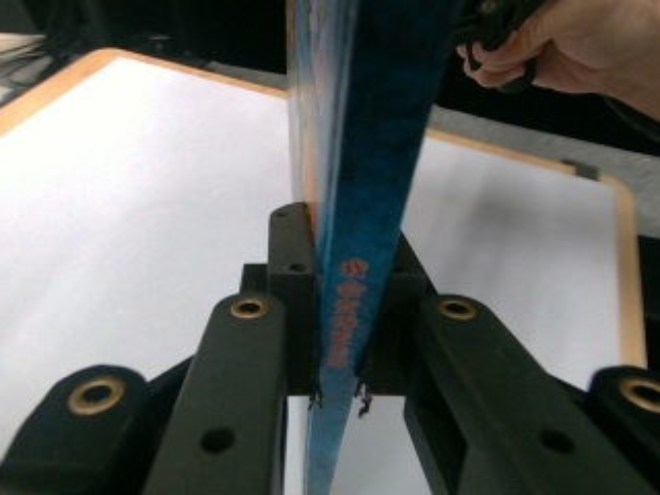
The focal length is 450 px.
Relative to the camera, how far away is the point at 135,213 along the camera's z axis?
32.8 cm

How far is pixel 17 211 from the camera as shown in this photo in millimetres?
321

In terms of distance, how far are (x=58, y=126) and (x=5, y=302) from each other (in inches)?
7.63

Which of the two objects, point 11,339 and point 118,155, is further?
point 118,155

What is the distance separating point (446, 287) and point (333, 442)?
0.682ft

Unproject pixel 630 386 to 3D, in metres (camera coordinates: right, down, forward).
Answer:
(0.041, 0.019, 0.064)

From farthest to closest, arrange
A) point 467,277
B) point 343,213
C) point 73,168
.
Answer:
point 73,168, point 467,277, point 343,213

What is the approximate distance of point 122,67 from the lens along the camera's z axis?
0.47 m

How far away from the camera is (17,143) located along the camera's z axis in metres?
0.37

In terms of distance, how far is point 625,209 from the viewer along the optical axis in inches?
14.82

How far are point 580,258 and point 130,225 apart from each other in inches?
12.88

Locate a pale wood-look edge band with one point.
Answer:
(632,269)

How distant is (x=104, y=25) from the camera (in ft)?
4.63

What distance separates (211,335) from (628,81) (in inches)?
12.19

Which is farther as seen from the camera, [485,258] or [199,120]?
[199,120]

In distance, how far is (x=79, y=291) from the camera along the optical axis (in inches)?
10.97

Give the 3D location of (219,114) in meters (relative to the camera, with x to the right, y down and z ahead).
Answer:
(-0.105, -0.126, 0.419)

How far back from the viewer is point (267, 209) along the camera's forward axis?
340mm
